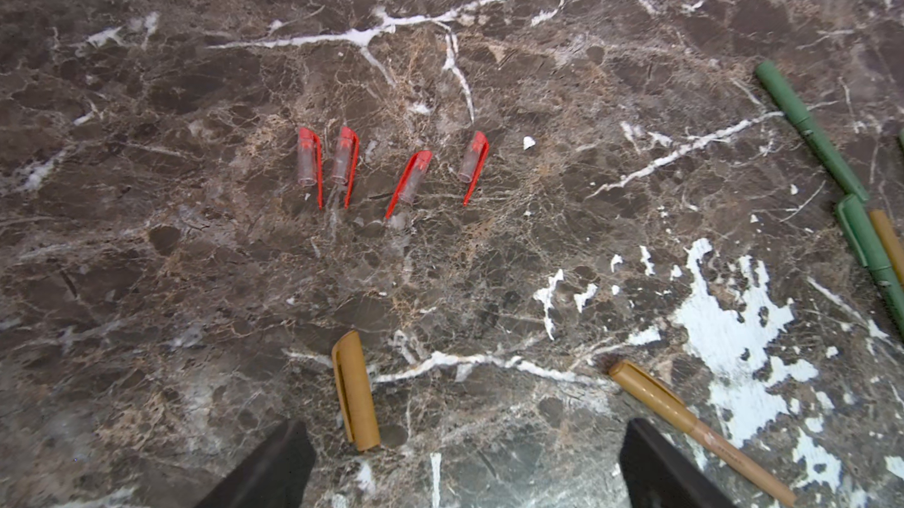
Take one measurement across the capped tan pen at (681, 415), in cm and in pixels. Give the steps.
Actual size: about 14.3 cm
Edges: (613, 364), (795, 500)
Apparent size = sqrt((795 - 613)^2 + (500 - 364)^2) = 227 px
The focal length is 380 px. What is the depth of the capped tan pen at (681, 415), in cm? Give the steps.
Distance from the camera = focal length * actual size / apparent size = 380 * 14.3 / 227 = 23.9 cm
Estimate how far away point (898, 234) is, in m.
0.319
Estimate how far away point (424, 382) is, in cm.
22.5
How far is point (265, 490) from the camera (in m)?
0.073
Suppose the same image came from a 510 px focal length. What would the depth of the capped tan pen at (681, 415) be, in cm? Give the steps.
Distance from the camera = focal length * actual size / apparent size = 510 * 14.3 / 227 = 32.1 cm
